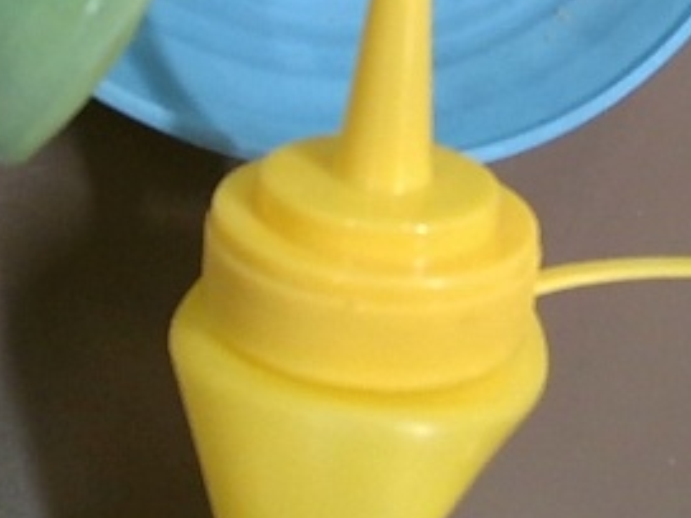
**Question:** Which is farther away in this picture, pixel 478,275 or pixel 603,168?
**Answer:** pixel 603,168

**Question:** is the camera less than 30 centimetres away from pixel 481,100
True or false?
**Answer:** true

**Question:** How far off is pixel 466,59 from whoever took this picture?
**Answer:** around 17.8 centimetres

**Question:** Which of these two is further from the camera: pixel 247,21, pixel 669,460?
**Answer:** pixel 669,460

**Question:** Distance of pixel 31,458 from camera < 11 centimetres? True or false?
**Answer:** false

**Question:** Roughly how far is pixel 466,59 from pixel 481,100 in the actual scene?
**Answer:** around 0.9 centimetres

